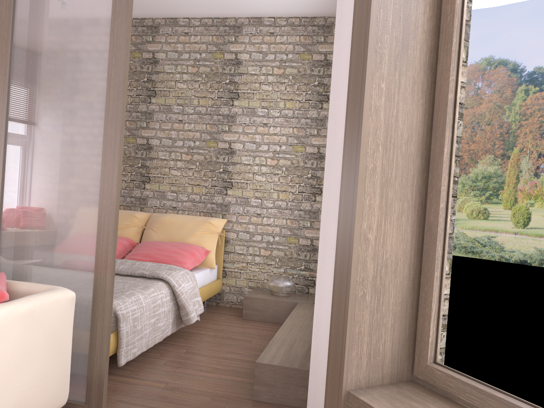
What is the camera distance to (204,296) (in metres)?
4.71

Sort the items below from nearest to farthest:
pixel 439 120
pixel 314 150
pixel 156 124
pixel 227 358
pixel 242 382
pixel 439 120 < pixel 242 382 < pixel 227 358 < pixel 314 150 < pixel 156 124

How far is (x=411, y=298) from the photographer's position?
2.12 meters

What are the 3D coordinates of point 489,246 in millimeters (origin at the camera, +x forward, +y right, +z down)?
(1838, 849, 167)

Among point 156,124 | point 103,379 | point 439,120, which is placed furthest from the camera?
point 156,124

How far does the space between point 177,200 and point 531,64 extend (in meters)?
4.24

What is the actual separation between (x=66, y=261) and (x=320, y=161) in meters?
3.12

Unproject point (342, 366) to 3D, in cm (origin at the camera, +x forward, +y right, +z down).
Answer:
(197, 30, 68)

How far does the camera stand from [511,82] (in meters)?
1.79

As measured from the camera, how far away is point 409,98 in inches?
81.0

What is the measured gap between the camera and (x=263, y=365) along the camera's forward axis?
114 inches

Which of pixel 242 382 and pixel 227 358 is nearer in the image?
pixel 242 382

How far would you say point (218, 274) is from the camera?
528 centimetres

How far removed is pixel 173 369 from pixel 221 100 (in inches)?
120

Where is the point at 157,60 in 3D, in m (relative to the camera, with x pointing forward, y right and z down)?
(5.46, -1.33, -1.67)

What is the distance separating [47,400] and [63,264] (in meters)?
0.69

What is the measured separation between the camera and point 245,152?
17.2ft

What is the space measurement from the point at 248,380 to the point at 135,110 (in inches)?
140

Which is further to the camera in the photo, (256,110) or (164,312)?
(256,110)

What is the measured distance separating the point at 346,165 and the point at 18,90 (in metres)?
1.85

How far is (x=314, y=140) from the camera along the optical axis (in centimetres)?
509

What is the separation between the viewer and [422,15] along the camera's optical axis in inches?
81.5
